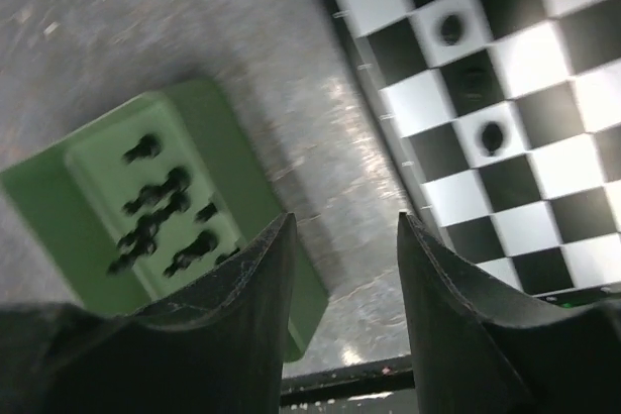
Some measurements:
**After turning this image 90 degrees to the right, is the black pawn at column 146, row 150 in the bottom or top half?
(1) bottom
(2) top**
(2)

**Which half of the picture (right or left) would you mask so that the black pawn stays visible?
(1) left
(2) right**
(2)

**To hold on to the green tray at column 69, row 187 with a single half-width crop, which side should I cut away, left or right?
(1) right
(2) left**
(1)

